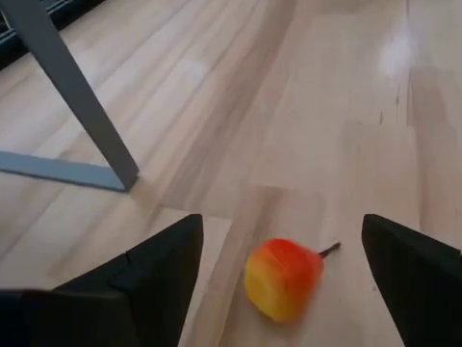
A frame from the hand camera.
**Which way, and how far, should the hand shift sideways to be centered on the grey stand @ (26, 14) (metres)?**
I'd say 0.095 metres to the left.

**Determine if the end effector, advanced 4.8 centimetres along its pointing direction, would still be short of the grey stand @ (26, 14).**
no

